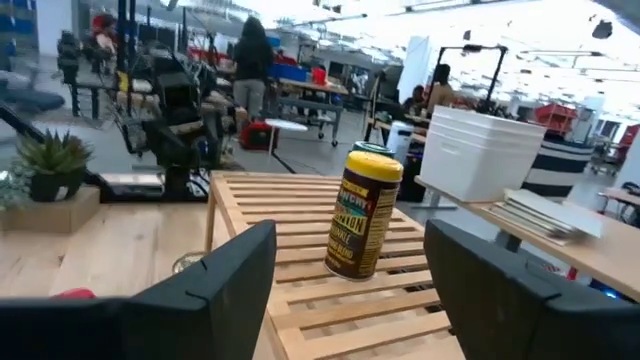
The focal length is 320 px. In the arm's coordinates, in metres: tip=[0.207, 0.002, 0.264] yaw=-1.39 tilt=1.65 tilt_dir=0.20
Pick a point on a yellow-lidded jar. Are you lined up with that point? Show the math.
Yellow-lidded jar: at (362, 212)
Going straight down, the gripper lands: below the picture
Error right in the picture ≈ 0.033 m
Error up in the picture ≈ 0.151 m
Picture right, in the arm's axes = (cos(yaw), sin(yaw)) = (cos(-1.39), sin(-1.39)) = (0.180, -0.984)
Picture up, in the arm's axes = (-sin(yaw), cos(yaw)) = (0.984, 0.180)
Move = error right × picture right + error up × picture up = 0.033 × (0.180, -0.984) + 0.151 × (0.984, 0.180) = (0.155, -0.005) m
New position = tip + move = (0.207, 0.002) + (0.155, -0.005) = (0.362, -0.003) m
Length of the move = √(0.155² + (-0.005)²) = 0.155 m
Lined up (within 0.02 m)? 0.155 ≥ 0.02, so no
